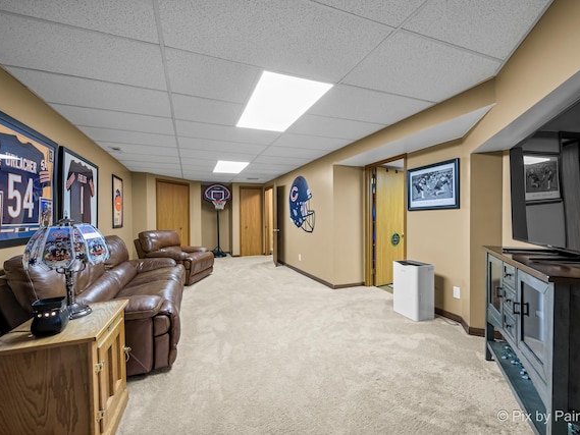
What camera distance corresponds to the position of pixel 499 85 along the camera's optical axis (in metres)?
1.86

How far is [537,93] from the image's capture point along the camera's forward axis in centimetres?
144

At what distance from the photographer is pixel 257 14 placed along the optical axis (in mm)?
1257

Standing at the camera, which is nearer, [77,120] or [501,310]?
[501,310]

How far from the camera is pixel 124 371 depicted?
5.39ft

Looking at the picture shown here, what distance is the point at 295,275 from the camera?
520cm

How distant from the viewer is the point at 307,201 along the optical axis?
5.11 m

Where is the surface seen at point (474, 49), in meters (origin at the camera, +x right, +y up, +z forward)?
(1.11, 1.01, 1.54)

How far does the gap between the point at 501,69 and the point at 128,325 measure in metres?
3.20

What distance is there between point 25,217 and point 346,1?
260cm

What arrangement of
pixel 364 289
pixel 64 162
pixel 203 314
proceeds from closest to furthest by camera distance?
pixel 64 162
pixel 203 314
pixel 364 289

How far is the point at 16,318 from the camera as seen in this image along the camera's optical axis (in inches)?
61.8

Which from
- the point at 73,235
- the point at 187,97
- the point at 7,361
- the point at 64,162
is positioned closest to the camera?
the point at 7,361

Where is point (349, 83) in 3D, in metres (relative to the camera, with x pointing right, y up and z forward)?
(0.44, 1.01, 1.93)

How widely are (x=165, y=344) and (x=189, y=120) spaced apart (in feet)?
6.83

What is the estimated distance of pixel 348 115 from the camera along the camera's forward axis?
2554 mm

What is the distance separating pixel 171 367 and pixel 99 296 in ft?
3.18

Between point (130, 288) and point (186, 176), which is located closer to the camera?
point (130, 288)

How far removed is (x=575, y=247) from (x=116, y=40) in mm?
2669

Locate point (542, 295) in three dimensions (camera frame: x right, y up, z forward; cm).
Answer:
(121, -38, 124)

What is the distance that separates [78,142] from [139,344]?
254 cm

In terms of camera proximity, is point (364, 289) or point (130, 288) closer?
point (130, 288)

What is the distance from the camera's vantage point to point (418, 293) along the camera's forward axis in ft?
9.39
